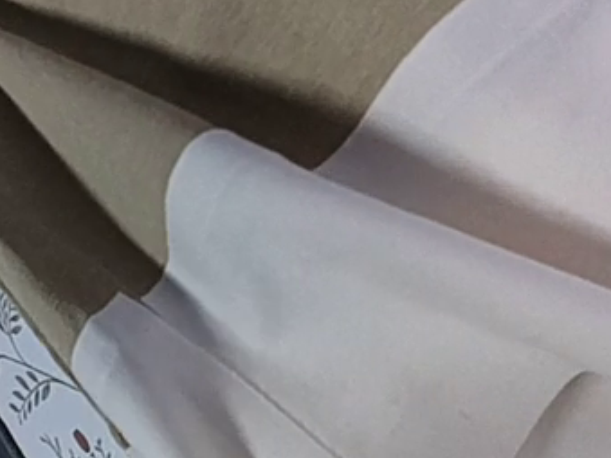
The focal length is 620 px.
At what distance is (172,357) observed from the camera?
112mm

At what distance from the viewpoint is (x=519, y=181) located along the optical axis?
98 mm

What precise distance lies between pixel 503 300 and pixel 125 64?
0.095m

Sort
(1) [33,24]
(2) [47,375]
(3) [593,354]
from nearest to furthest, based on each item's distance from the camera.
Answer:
(3) [593,354] → (1) [33,24] → (2) [47,375]

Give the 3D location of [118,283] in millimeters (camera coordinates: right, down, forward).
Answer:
(-37, 11, 118)

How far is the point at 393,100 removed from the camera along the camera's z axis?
0.108 m

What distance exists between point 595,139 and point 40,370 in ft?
0.567

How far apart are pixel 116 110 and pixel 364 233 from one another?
0.056 m

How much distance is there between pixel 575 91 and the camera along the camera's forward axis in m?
0.094

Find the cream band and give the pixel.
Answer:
(465, 314)

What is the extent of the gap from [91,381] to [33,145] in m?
0.055

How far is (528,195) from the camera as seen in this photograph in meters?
0.098

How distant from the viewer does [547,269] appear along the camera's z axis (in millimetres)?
94

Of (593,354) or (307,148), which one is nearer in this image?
(593,354)

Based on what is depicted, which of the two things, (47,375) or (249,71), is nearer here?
(249,71)

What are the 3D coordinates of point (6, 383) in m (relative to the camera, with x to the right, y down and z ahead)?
(-0.106, 0.054, 0.196)

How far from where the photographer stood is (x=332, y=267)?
103 millimetres

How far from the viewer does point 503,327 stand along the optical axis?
0.093 meters
